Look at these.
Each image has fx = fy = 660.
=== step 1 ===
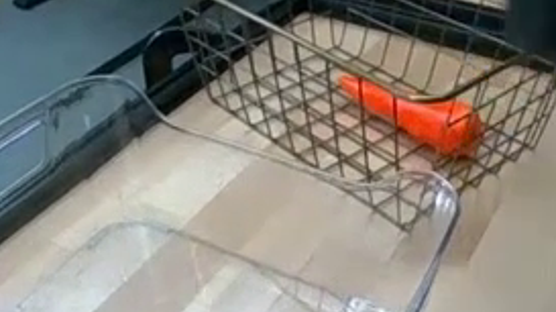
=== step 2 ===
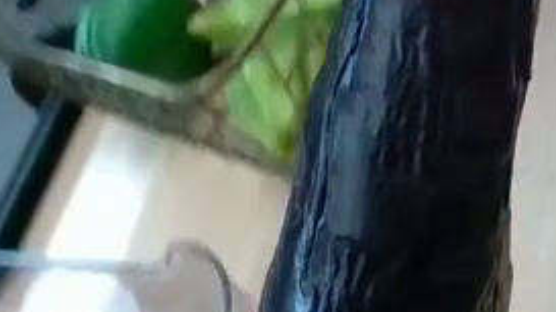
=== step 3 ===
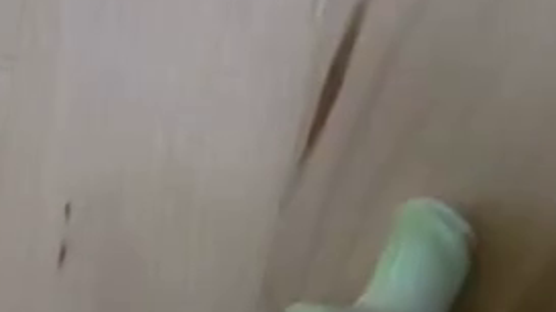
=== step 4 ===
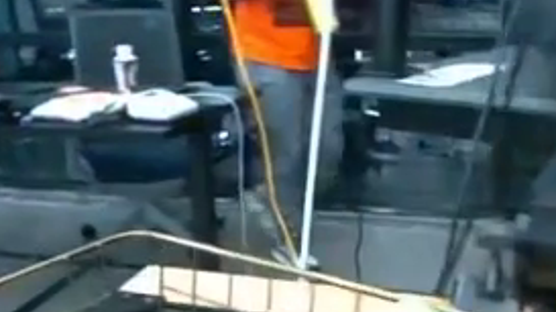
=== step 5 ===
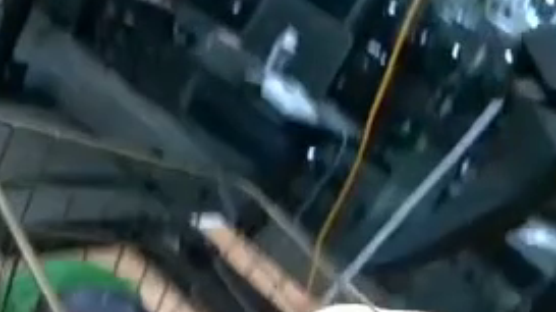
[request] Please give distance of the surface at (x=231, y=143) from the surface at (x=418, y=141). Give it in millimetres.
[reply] 1007
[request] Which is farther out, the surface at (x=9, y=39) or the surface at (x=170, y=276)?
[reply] surface at (x=9, y=39)
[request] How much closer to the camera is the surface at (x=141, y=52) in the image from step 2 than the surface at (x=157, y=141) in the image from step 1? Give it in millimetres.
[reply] 145
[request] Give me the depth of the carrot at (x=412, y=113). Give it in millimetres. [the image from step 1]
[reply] 526
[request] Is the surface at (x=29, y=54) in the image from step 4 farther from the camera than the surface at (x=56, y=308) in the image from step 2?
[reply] yes
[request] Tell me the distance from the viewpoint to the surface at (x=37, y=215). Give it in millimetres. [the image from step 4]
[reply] 3190
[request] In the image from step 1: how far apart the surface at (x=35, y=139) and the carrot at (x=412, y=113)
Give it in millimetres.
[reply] 298
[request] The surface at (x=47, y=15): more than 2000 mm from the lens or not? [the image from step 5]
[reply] yes
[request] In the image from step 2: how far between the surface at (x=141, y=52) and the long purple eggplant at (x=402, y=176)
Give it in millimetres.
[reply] 352
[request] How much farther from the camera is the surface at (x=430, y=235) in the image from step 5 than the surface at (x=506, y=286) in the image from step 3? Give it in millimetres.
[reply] 127
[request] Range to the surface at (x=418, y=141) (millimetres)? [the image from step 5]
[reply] 3419
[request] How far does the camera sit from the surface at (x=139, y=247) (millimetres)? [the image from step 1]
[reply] 455
